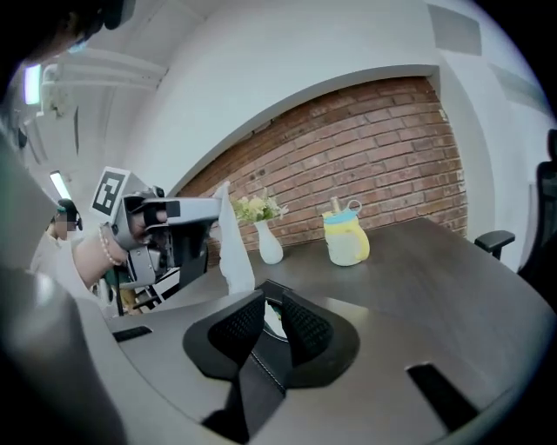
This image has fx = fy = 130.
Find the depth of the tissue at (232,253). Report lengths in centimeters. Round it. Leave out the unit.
15
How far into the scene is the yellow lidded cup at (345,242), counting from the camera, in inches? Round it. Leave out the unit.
14
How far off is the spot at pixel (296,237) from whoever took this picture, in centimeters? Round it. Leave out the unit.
74
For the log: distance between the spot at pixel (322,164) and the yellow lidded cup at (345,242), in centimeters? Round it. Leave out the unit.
41
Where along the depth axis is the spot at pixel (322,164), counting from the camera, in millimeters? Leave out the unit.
578
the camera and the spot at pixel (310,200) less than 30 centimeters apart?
No.
